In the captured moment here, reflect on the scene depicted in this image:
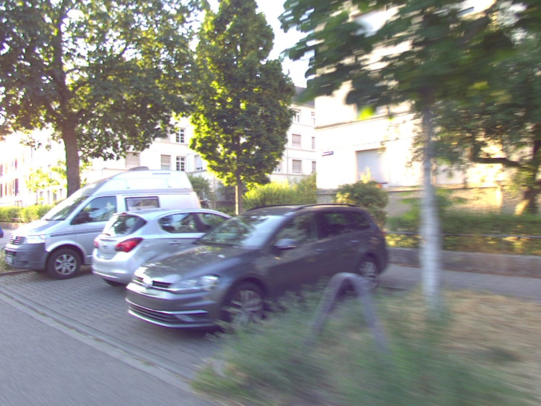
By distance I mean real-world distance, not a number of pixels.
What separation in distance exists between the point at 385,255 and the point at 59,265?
22.5ft

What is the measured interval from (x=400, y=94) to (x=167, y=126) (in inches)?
498

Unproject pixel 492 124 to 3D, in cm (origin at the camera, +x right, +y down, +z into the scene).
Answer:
(453, -156, 849)

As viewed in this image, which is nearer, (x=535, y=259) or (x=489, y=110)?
(x=535, y=259)

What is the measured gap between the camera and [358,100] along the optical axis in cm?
420

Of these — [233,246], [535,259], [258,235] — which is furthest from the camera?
[535,259]

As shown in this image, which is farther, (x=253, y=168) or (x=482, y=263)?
(x=253, y=168)

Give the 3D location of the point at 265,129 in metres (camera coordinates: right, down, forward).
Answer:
(-0.20, -2.88, 16.67)

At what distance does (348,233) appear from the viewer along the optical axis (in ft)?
21.0

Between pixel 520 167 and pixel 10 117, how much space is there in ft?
53.2

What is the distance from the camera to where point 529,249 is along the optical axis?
27.1 feet

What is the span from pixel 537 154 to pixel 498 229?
2.12 m

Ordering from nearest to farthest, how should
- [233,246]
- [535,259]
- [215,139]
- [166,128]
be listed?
[233,246]
[535,259]
[166,128]
[215,139]

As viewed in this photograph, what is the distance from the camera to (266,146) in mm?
16155

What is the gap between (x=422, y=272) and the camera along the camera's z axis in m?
8.31

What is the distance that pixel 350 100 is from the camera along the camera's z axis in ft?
13.9

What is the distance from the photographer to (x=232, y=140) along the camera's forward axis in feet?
55.8

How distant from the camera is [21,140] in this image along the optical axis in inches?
635

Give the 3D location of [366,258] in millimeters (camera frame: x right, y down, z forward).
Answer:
(1519, 859, 6602)

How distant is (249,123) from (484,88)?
11.7 meters

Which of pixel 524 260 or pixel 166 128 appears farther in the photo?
pixel 166 128

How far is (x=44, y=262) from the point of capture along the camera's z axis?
8.88m

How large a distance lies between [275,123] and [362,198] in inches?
187
